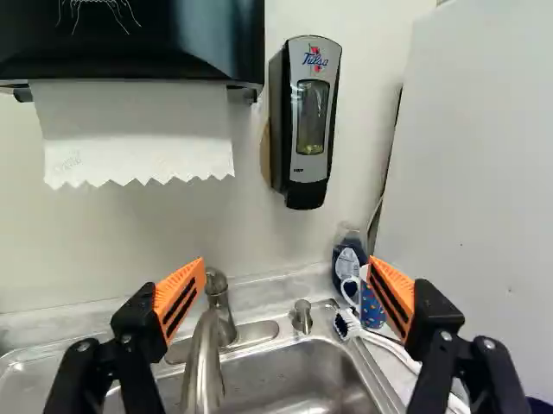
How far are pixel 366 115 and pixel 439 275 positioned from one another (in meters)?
0.382

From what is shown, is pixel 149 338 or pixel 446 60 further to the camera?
pixel 446 60

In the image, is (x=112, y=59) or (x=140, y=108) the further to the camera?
(x=140, y=108)

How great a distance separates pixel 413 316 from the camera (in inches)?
4.57

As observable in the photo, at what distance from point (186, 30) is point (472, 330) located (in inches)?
22.36

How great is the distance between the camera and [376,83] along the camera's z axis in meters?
0.467

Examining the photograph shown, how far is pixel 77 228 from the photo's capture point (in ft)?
1.366

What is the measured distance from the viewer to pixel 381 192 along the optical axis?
0.576 meters

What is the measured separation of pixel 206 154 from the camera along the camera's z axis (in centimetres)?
26.1

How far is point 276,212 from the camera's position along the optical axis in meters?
0.528

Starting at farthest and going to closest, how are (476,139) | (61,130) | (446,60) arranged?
(446,60)
(476,139)
(61,130)

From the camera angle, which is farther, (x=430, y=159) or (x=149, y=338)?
(x=430, y=159)

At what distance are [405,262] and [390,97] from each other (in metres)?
0.392

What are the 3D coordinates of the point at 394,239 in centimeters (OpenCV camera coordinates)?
(26.5, 5.9, 49.7)

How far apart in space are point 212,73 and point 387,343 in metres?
0.584

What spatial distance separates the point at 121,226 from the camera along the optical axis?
0.439 m

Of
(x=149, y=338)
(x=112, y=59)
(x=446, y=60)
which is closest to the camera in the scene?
(x=149, y=338)

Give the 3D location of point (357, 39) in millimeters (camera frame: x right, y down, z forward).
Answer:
(150, -363, 420)

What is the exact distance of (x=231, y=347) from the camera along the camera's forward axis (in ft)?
1.543

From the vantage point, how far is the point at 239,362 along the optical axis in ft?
1.519

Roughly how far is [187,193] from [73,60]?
291mm

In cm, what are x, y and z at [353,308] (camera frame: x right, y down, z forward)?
(17.8, 24.1, 52.9)

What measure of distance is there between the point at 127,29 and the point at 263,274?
52.8 centimetres
